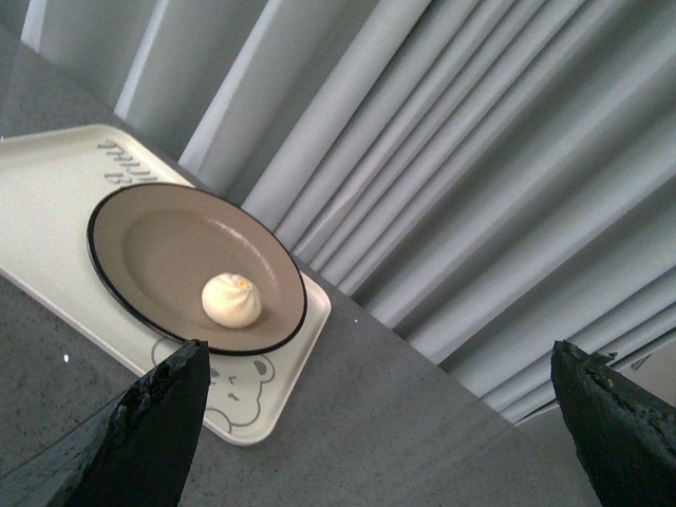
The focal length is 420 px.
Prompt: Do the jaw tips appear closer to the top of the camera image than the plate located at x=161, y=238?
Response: No

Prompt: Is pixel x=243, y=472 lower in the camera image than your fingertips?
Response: Yes

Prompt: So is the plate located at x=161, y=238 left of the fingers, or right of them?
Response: Left

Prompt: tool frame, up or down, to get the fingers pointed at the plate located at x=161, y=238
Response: Down

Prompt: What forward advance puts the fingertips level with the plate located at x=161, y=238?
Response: 11.9 inches

